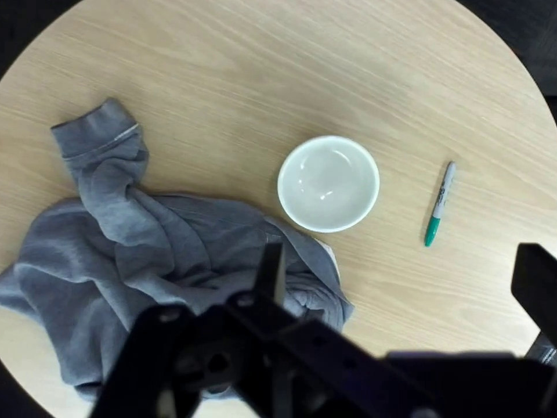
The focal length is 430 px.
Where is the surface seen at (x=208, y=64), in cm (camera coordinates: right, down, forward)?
(-8.6, -17.8, 53.7)

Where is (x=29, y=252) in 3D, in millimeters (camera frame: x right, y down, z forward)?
(-319, 57, 582)

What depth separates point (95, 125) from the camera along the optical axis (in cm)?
55.5

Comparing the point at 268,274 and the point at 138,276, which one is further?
the point at 138,276

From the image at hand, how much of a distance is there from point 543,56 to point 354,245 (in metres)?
1.051

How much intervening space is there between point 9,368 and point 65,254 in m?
0.280

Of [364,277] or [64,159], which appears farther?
[364,277]

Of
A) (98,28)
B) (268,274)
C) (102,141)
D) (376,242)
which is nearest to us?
(268,274)

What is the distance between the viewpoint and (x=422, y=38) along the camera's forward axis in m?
0.522

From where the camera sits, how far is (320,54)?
53.1 cm

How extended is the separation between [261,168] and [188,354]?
492mm

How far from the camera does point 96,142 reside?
561 millimetres

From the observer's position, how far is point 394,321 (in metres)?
0.695

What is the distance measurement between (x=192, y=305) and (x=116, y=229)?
0.445 feet

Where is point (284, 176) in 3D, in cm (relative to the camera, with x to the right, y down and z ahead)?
(0.7, -4.1, 53.1)

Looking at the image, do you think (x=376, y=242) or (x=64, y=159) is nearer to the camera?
(x=64, y=159)

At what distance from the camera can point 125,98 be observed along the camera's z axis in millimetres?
554

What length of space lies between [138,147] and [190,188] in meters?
0.085

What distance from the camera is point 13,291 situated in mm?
613

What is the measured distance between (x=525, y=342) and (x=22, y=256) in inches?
31.44

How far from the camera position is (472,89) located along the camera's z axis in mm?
547

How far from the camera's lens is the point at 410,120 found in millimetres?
563

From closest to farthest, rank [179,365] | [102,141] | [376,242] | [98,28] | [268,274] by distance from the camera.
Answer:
[179,365] → [268,274] → [98,28] → [102,141] → [376,242]
